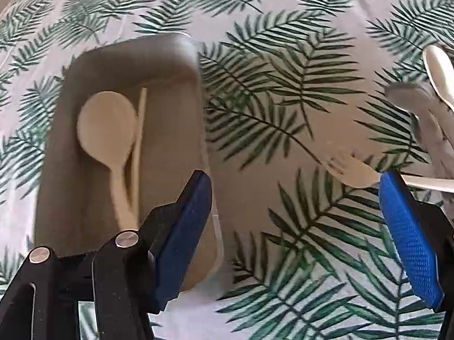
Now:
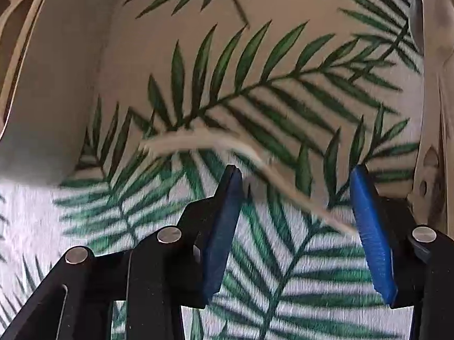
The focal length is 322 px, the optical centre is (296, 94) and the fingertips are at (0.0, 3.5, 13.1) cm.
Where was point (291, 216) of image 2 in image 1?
[387, 262]
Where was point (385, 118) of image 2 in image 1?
[418, 194]
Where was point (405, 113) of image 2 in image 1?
[427, 187]
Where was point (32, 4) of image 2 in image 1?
[131, 167]
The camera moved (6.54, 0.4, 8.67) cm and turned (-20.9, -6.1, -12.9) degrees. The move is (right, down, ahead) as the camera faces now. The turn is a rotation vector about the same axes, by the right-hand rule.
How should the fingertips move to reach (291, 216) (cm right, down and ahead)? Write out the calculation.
Same point in image 1: (387, 262)
Lens distortion: too large to triangulate
Depth ≈ 12.4 cm
Right of the camera ≈ -0.2 cm
Down from the camera ≈ 5.0 cm
Offset = (right, down, depth) − fingertips = (-0.2, 5.0, 12.4) − (0.0, 3.5, 13.1) = (-0.2, 1.5, -0.7) cm
Between the fingers? maybe
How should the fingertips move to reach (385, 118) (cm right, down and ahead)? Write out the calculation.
Same point in image 1: (418, 194)
Lens distortion: too large to triangulate
Depth ≈ 14.1 cm
Right of the camera = (x − centre x) × depth ÷ focal length = (385 − 296) × 14.1 ÷ 322 = 3.9 cm
Down from the camera = (y − centre y) × depth ÷ focal length = (118 − 94) × 14.1 ÷ 322 = 1.1 cm
Offset = (right, down, depth) − fingertips = (3.9, 1.1, 14.1) − (0.0, 3.5, 13.1) = (3.9, -2.4, 1.0) cm
Between the fingers? no
